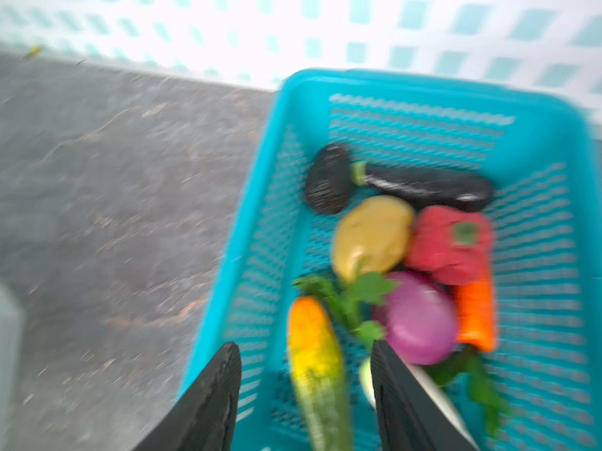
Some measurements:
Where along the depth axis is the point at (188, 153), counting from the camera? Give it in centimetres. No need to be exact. Roughly 36 cm.
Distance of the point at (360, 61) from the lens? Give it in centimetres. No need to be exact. Roughly 34 cm.
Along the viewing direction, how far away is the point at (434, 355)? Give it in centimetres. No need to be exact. Roughly 21 cm.
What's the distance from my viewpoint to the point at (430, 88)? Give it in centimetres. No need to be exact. Roughly 22 cm.
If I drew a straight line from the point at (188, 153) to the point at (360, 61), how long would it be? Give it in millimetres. Roughly 270 mm.
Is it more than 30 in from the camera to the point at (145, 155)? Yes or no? No.
